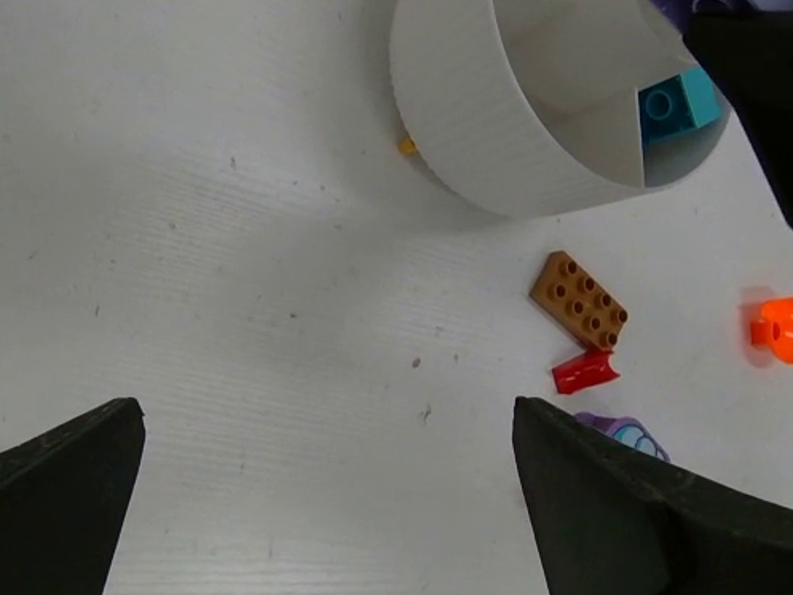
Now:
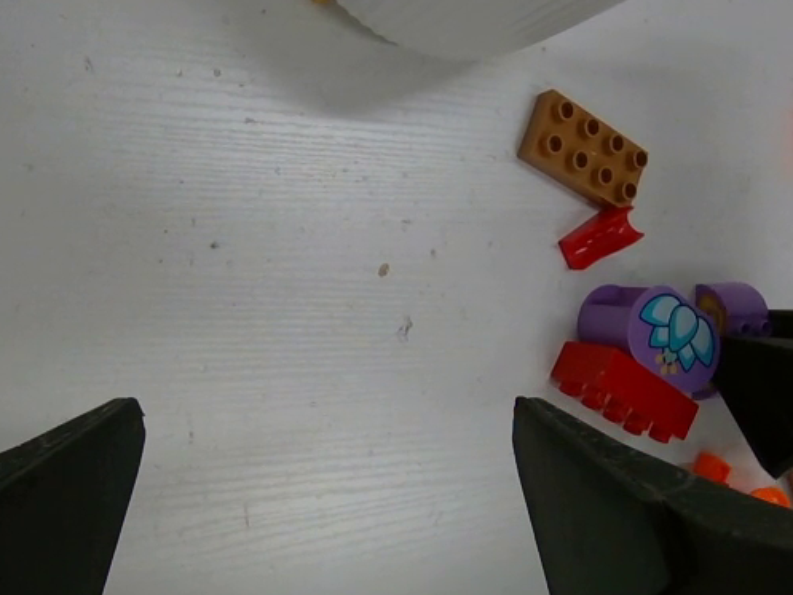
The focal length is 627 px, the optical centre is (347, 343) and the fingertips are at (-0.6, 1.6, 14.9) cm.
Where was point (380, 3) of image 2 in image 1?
[450, 158]
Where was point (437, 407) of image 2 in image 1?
[441, 486]
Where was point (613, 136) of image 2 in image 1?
[603, 294]
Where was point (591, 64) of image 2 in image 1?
[592, 239]
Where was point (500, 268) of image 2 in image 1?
[504, 381]
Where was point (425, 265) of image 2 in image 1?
[448, 366]
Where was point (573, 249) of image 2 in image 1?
[563, 377]
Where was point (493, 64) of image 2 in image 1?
[522, 224]
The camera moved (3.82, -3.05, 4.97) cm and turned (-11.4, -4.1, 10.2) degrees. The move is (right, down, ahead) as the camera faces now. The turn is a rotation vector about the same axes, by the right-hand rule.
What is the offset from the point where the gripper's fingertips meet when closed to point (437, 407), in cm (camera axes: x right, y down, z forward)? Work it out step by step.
In image 1: (441, 486)
Lens distortion: small
Corrected for the turn = (441, 486) rotated by (11.4, 4.1, -10.2) degrees = (497, 338)
Parallax in y = 338 - 407 = -69 px
Pixels from centre = 338 - 343 = -5 px
Depth = (focal length · move down - pixels from centre · move ahead) / parallax = (627 · (-3.05) - (-5) · 4.97) / (-69) = (-1912.35 - (-24.85)) / (-69) = -1887.5 / (-69) = 27.4 cm
Right of the camera = (x - centre x) · depth / focal length = (437 - 347) · 27.4 / 627 = 3.9 cm
Down from the camera = (y - centre y) · depth / focal length = (407 - 343) · 27.4 / 627 = 2.8 cm
Offset = (right, down, depth) - fingertips = (3.9, 2.8, 27.4) - (-0.6, 1.6, 14.9) = (4.5, 1.2, 12.5) cm
Is that point where the fingertips would close? no
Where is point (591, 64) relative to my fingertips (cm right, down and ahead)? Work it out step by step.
In image 1: (592, 239)
Lens distortion: small
Corrected for the turn = (592, 239) rotated by (11.4, 4.1, -10.2) degrees = (626, 48)
Parallax in x = 626 - 591 = 35 px
Pixels from centre = 626 - 347 = 279 px
Depth = (focal length · move right - pixels from centre · move ahead) / parallax = (627 · 3.82 - 279 · 4.97) / 35 = (2395.14 - 1386.63) / 35 = 1008.51 / 35 = 28.8 cm
Right of the camera ≈ 11.4 cm
Down from the camera ≈ -13.0 cm
Offset = (right, down, depth) - fingertips = (11.4, -13.0, 28.8) - (-0.6, 1.6, 14.9) = (12.0, -14.6, 13.9) cm
Is that point where the fingertips would close? no
